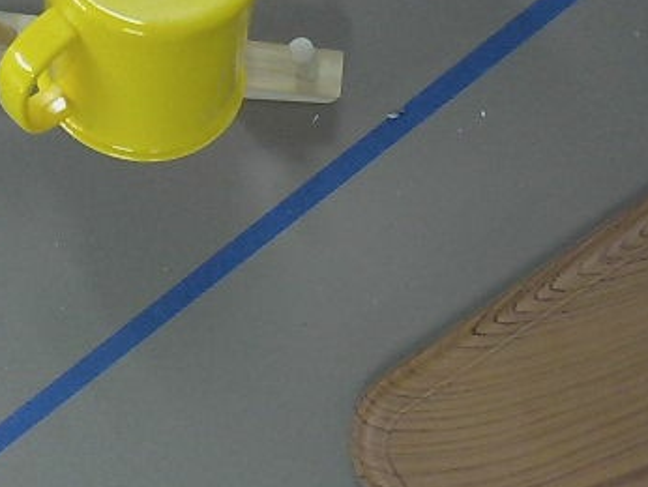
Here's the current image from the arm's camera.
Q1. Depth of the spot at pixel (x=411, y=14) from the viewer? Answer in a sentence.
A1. The camera sees the spot at pixel (x=411, y=14) at a depth of 0.363 metres.

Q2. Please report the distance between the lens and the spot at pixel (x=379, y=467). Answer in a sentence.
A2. From where the picture was taken, the spot at pixel (x=379, y=467) is about 0.351 metres away.

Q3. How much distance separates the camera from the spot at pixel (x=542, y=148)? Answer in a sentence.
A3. The spot at pixel (x=542, y=148) appears at a camera distance of 0.362 metres.

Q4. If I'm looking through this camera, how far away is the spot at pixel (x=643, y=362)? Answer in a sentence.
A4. The range from the camera to the spot at pixel (x=643, y=362) is 0.347 metres.

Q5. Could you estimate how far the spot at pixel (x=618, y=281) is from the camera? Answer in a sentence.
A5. The spot at pixel (x=618, y=281) appears at a camera distance of 0.347 metres.

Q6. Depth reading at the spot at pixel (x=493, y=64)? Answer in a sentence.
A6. The range from the camera to the spot at pixel (x=493, y=64) is 0.363 metres.

